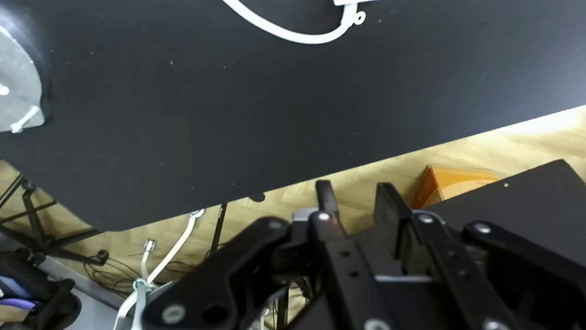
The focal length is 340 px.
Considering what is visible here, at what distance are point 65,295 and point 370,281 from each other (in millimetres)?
2015

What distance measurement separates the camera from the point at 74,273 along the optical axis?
2.117m

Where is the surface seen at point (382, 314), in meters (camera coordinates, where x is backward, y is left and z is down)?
(-0.072, -0.019, 0.032)

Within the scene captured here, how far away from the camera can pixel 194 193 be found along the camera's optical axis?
1.897 feet

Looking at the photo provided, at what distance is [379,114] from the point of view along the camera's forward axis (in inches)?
18.19

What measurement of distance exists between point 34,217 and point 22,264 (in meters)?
0.341

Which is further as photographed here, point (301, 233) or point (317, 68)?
point (317, 68)

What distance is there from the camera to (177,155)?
52.1 cm

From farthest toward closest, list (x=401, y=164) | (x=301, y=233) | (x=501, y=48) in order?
(x=401, y=164) > (x=501, y=48) > (x=301, y=233)

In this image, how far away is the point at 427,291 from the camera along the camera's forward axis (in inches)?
3.60

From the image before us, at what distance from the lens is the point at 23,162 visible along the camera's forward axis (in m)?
0.535

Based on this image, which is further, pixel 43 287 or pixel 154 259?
pixel 154 259

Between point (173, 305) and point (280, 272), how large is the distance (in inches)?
1.77

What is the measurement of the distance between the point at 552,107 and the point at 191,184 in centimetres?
54.1

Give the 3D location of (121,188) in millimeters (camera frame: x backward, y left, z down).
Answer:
(-574, 297, 37)

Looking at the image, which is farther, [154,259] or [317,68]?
[154,259]

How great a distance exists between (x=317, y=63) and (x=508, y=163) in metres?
1.391

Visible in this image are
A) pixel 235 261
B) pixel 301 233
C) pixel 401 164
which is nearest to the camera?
pixel 235 261

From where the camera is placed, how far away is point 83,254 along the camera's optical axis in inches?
80.15

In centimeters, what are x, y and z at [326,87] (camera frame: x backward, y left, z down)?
(-43.6, -4.0, -10.3)

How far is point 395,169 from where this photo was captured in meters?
1.511

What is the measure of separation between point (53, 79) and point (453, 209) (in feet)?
2.465

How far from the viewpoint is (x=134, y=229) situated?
6.164ft
